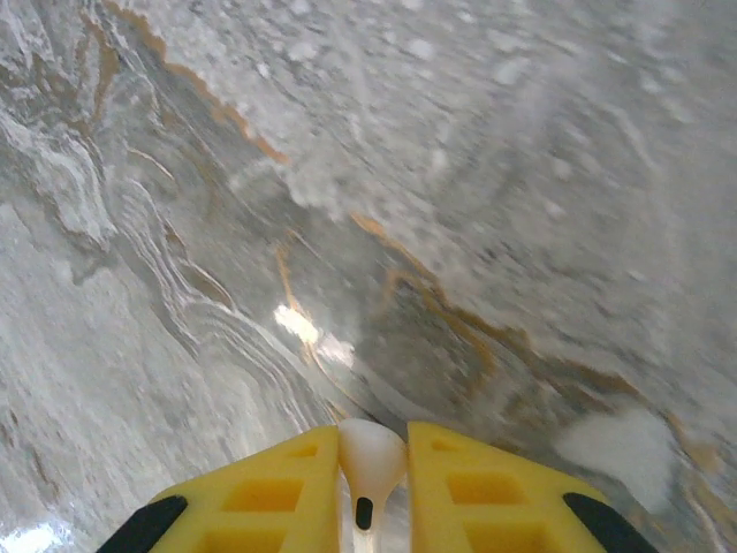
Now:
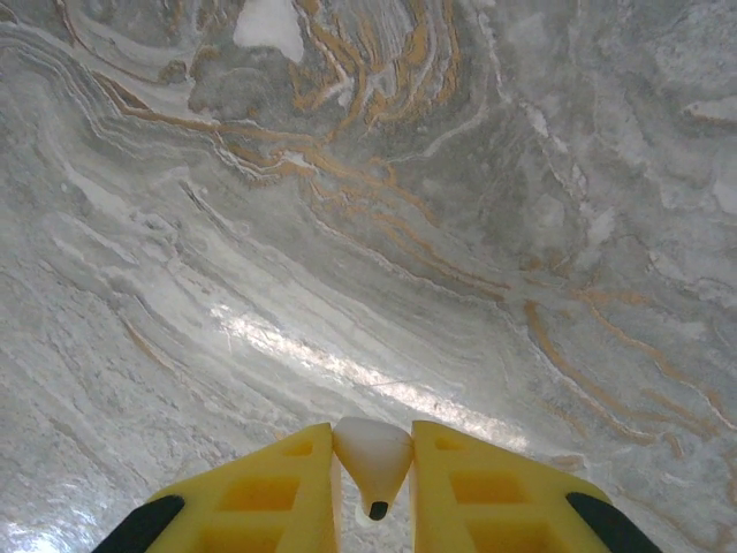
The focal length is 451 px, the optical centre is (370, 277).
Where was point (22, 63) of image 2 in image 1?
[228, 354]
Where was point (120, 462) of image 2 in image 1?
out of view
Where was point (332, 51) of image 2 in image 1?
[715, 521]
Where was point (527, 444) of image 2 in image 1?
out of view
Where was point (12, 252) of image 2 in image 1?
hidden
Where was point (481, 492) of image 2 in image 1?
on the gripper
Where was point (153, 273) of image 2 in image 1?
out of view
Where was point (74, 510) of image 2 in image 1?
out of view
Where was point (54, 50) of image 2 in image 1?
[277, 356]
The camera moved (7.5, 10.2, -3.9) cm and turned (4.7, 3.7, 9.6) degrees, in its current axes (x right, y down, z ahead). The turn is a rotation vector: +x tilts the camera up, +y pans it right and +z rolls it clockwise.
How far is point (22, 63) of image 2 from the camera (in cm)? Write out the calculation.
Match in image 1: (228, 354)
Lens distortion: small
Corrected for the turn = (228, 354) rotated by (-4.7, -3.7, -9.6) degrees = (211, 421)
Disparity in y = 421 - 63 = 358 px
Pixels from centre = 421 - 277 = 144 px
Depth = (focal length · move down - pixels from centre · move ahead) / disparity = (451 · 10.2 - 144 · (-3.9)) / 358 = (4600.2 - (-561.6)) / 358 = 5161.8 / 358 = 14.4 cm
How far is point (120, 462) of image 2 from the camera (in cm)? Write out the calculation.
Match in image 1: out of view, so can't triangulate
Depth ≈ 17.3 cm
